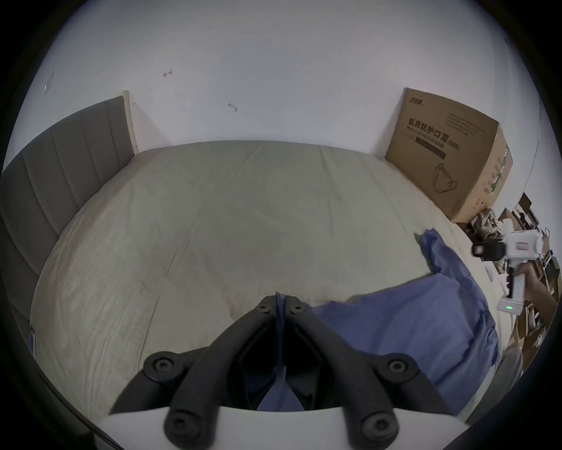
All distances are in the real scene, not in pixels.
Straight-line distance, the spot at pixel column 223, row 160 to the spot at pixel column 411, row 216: 0.661 m.
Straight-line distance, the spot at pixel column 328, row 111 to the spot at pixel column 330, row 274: 0.799 m.
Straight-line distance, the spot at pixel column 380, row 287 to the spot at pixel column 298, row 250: 0.163 m.
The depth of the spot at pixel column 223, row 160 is 0.539 m.
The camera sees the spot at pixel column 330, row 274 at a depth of 0.259 m.
